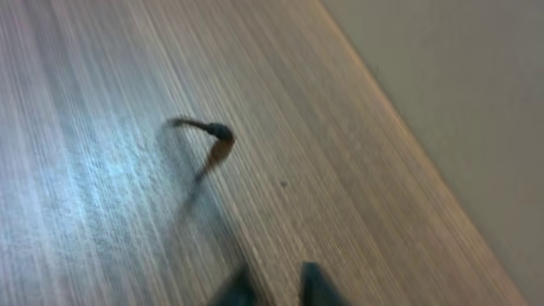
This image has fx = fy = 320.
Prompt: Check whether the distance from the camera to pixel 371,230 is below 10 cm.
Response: No

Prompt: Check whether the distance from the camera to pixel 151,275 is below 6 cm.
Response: No

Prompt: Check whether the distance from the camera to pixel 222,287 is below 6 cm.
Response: No

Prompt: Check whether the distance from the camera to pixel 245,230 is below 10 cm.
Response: No

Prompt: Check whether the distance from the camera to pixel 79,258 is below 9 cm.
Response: No

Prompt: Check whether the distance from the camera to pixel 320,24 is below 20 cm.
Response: No

